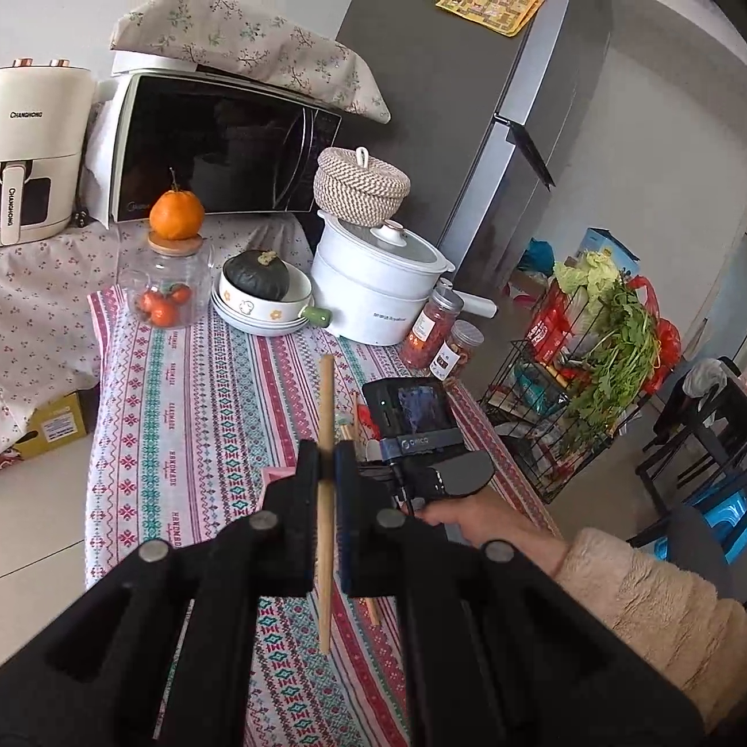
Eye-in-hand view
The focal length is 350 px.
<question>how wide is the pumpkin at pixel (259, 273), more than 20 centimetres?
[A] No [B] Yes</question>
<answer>A</answer>
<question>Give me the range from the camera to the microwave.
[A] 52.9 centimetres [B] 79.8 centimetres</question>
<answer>A</answer>
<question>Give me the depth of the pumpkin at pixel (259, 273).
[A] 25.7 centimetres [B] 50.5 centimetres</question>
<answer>B</answer>
